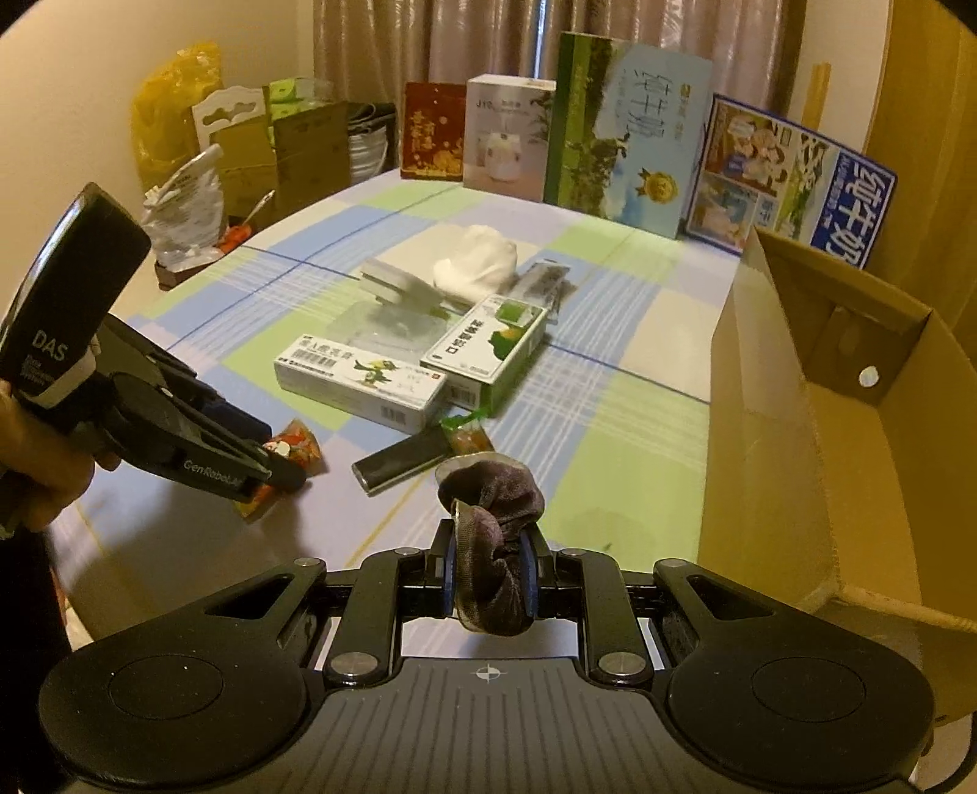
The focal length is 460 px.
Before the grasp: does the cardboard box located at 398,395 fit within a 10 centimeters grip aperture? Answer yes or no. yes
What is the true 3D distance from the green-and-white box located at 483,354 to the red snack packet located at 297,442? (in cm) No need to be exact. 14
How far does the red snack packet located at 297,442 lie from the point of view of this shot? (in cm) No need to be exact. 27
